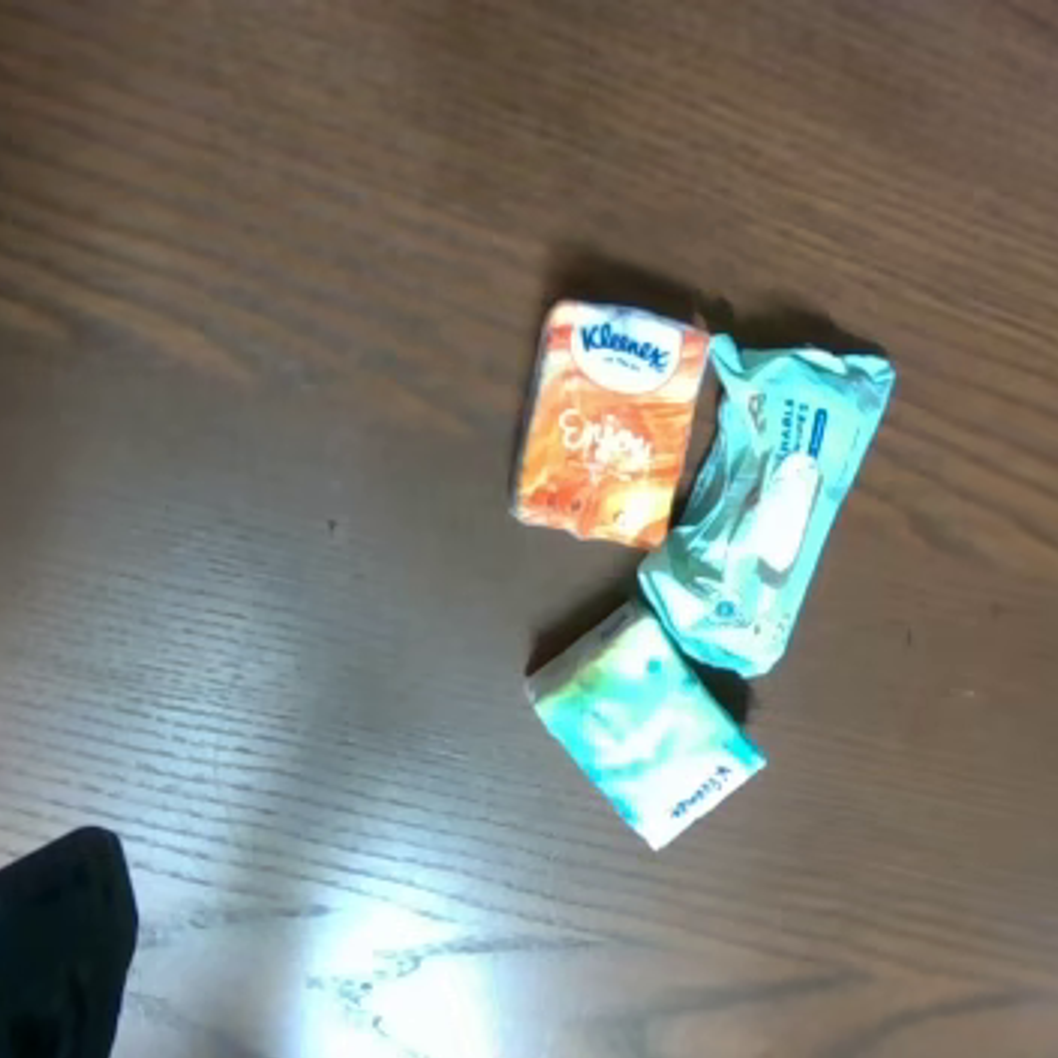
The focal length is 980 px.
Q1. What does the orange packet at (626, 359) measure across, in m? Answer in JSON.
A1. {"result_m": 0.05}

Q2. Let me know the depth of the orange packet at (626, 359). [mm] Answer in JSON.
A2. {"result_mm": 311}

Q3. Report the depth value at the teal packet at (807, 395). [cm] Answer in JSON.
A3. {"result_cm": 32}

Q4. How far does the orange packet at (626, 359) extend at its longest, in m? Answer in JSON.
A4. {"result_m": 0.07}

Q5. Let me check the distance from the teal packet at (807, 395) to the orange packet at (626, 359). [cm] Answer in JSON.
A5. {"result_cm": 6}

